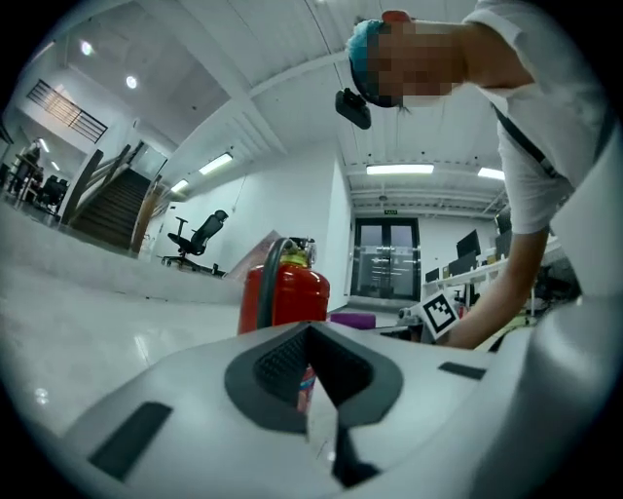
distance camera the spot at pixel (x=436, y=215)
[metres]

3.35 m from the camera.

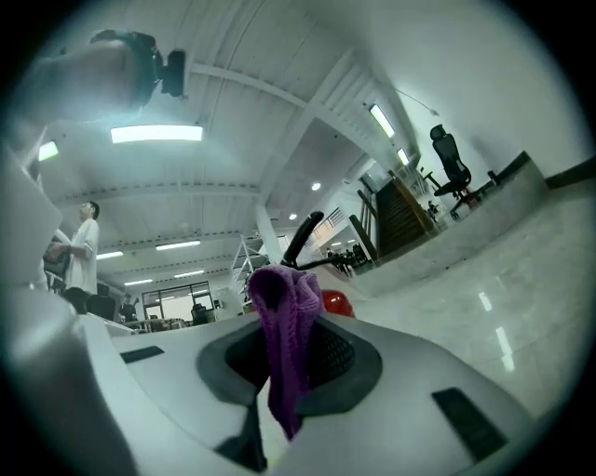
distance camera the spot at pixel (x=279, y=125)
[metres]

1.98 m from the camera.

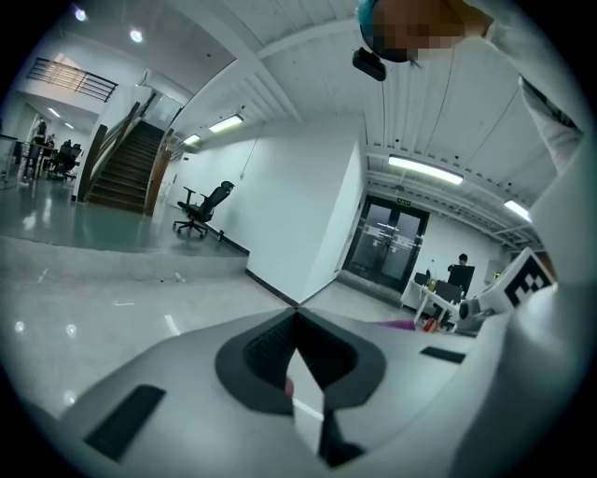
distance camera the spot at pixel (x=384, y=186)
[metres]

3.24 m from the camera.

